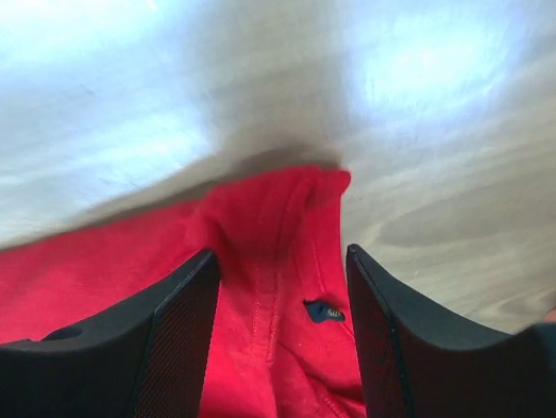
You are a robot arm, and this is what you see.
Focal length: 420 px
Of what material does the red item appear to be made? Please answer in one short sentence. It appears to be made of soft woven or knitted fabric.
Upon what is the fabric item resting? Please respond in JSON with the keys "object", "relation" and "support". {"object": "red fabric item", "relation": "on", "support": "light-coloured, shiny flat surface"}
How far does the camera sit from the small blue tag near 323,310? 20.2 centimeters
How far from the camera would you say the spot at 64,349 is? 6.3 centimeters
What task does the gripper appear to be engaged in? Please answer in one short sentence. The gripper appears to be handling or folding a cloth garment.
